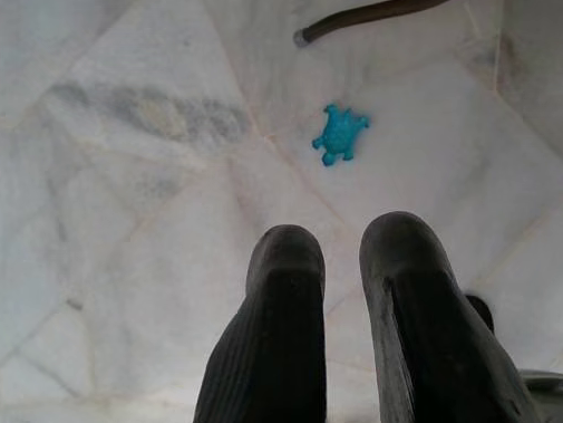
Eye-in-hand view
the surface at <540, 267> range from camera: 63.2 centimetres
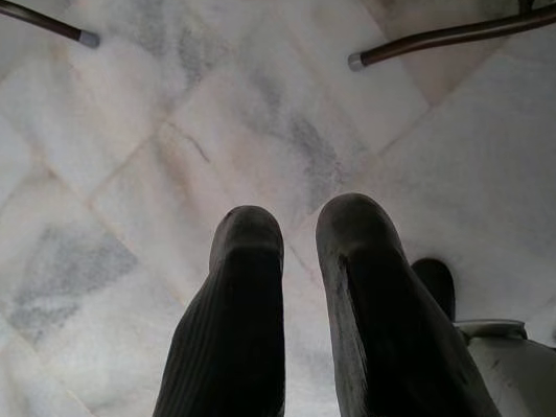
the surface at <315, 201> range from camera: 69.7 centimetres
